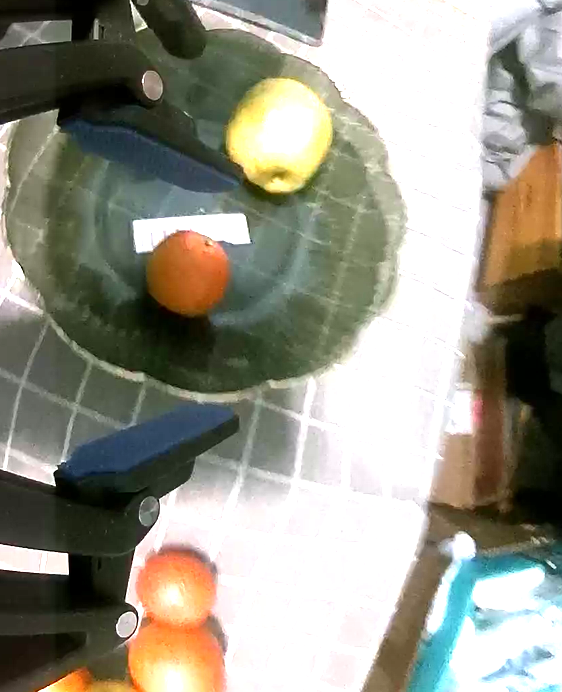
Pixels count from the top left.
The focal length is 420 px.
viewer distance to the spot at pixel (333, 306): 24.7 cm
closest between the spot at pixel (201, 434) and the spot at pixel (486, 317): The spot at pixel (201, 434)
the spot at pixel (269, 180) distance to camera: 24.6 cm
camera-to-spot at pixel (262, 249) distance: 26.7 cm
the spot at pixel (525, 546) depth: 38.6 cm
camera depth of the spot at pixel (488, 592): 36.4 cm
